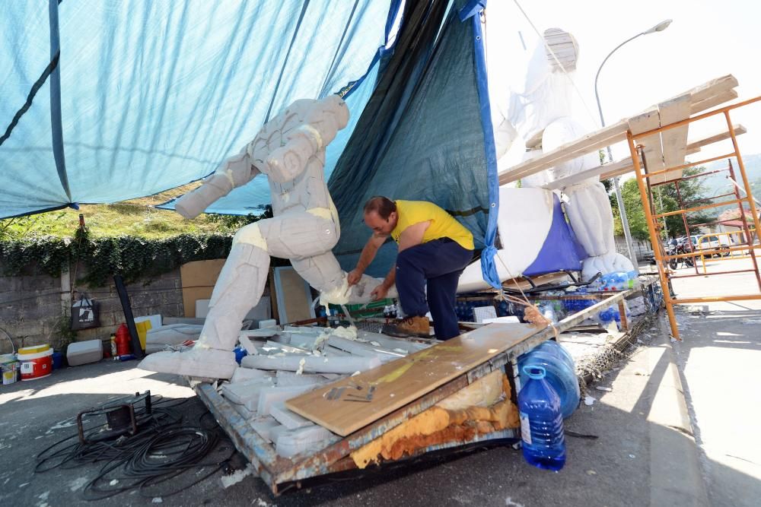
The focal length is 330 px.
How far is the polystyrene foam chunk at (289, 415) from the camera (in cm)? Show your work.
Endpoints: (270, 408), (314, 424)
Actual size ≈ 16.8 cm
Size in pixels = √((314 − 270)² + (424 − 408)²) = 47 px
Depth = focal length × actual size / size in pixels = 330 × 16.8 / 47 = 118.0 cm
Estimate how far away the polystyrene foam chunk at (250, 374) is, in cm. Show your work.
Endpoints: (230, 380), (271, 373)
Actual size ≈ 25.1 cm
Size in pixels = √((271 − 230)² + (380 − 373)²) = 42 px
Depth = focal length × actual size / size in pixels = 330 × 25.1 / 42 = 197.2 cm
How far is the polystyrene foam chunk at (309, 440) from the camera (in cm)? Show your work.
Endpoints: (276, 452), (337, 436)
Actual size ≈ 19.1 cm
Size in pixels = √((337 − 276)² + (452 − 436)²) = 63 px
Depth = focal length × actual size / size in pixels = 330 × 19.1 / 63 = 100.0 cm
